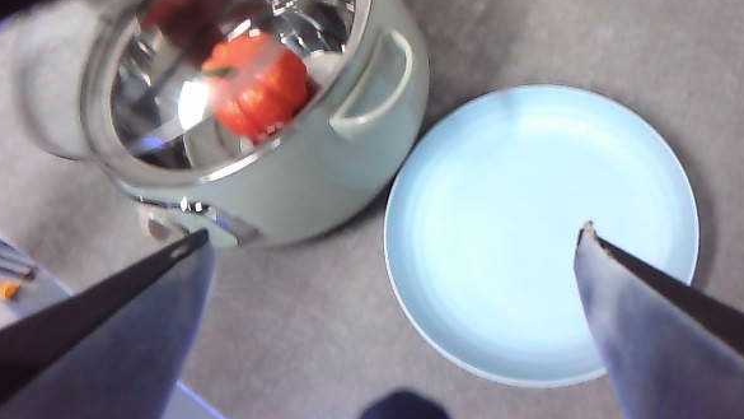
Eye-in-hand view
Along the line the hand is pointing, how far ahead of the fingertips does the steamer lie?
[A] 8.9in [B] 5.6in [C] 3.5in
[A]
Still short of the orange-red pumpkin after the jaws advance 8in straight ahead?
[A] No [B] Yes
[B]
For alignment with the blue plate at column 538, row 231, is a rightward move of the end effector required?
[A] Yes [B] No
[A]
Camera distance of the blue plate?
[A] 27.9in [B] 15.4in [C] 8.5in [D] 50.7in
[B]
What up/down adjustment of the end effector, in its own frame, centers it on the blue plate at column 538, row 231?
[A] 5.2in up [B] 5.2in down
[B]
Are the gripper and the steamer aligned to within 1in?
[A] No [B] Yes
[A]
